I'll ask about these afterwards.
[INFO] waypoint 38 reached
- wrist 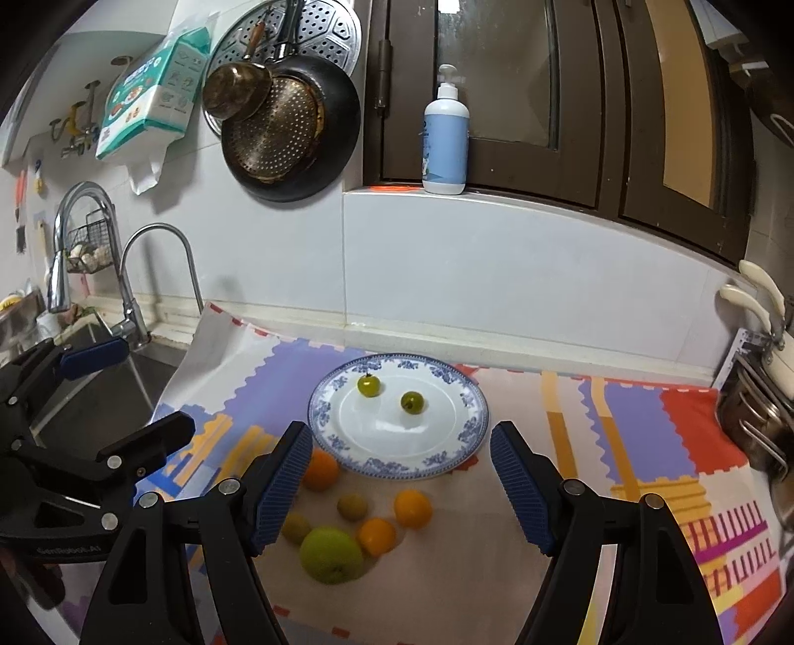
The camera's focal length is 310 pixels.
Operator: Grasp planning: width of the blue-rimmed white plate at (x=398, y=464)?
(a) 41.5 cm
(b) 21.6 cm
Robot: b
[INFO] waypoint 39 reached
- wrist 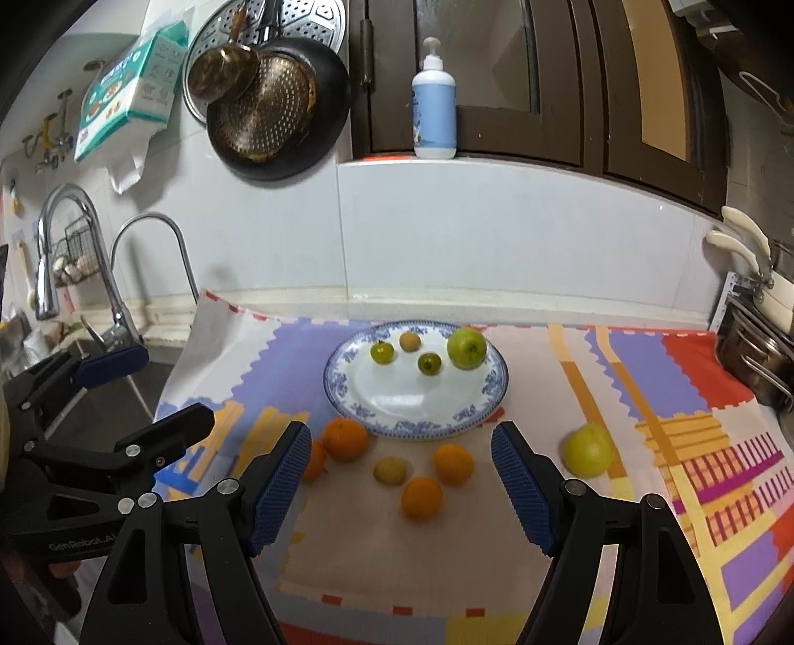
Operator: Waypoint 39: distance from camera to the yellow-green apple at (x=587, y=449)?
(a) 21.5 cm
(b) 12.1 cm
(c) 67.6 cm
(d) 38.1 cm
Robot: a
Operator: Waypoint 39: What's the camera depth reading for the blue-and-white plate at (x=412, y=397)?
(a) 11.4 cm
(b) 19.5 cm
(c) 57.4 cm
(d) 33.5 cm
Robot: d
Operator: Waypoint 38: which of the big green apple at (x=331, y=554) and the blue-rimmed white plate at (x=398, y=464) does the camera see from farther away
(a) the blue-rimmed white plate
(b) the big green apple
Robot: a
